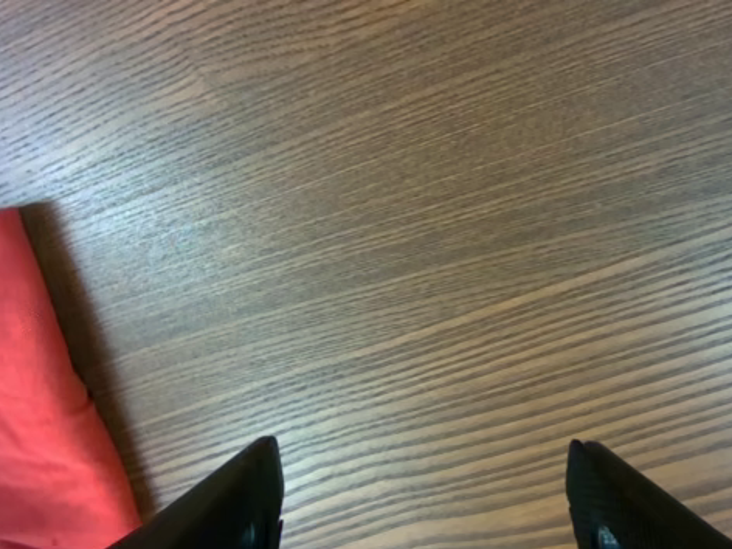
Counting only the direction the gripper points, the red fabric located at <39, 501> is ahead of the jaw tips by 11.1 centimeters.
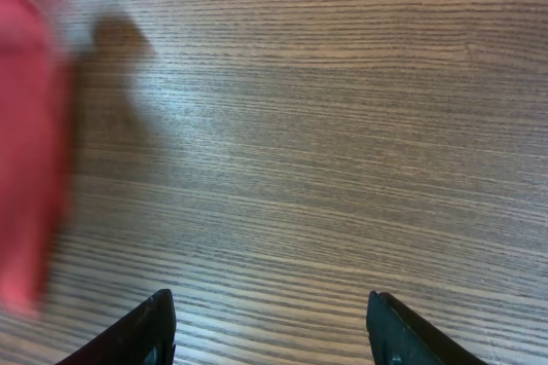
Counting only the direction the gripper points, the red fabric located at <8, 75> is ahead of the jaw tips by 19.4 centimeters.
